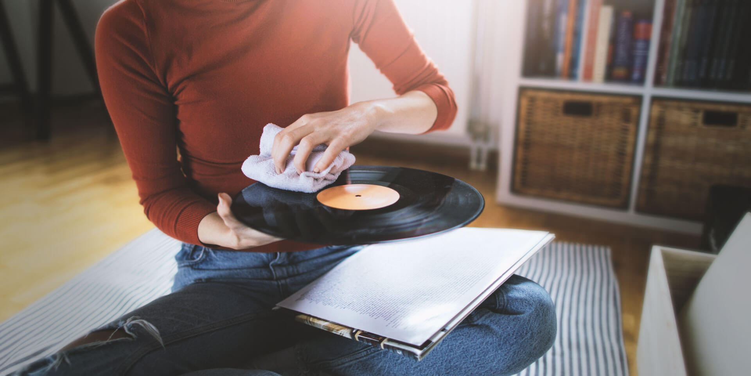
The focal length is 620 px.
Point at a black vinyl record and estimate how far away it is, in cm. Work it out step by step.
Position in the image: (371, 224)
Endpoints: (236, 215), (484, 201)
Span in pixels = √((484 − 236)² + (215 − 201)²) = 248 px
Actual span ≈ 28.8 cm
Depth = focal length × actual span / span in pixels = 620 × 28.8 / 248 = 72.0 cm
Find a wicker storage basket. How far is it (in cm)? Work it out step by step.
Position in the image: (575, 146)
Endpoints: (516, 138), (632, 153)
Span in pixels = √((632 − 516)² + (153 − 138)²) = 117 px
Actual span ≈ 33.7 cm
Depth = focal length × actual span / span in pixels = 620 × 33.7 / 117 = 178.6 cm
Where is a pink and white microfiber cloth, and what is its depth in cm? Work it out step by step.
Position in the image: (290, 174)
Endpoints: (245, 161), (348, 168)
Span in pixels = √((348 − 245)² + (168 − 161)²) = 103 px
Actual span ≈ 13.0 cm
Depth = focal length × actual span / span in pixels = 620 × 13.0 / 103 = 78.3 cm
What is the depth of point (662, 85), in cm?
167.9
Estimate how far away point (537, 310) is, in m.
0.844
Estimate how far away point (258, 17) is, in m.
0.892
